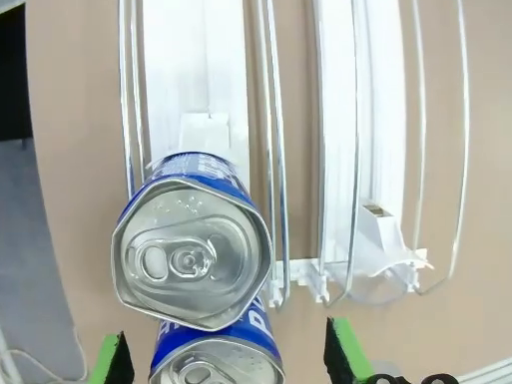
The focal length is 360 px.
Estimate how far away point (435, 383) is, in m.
0.089
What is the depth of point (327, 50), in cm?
21.4
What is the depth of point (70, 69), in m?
0.216
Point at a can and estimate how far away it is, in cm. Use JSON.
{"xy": [193, 243], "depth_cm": 11.0}
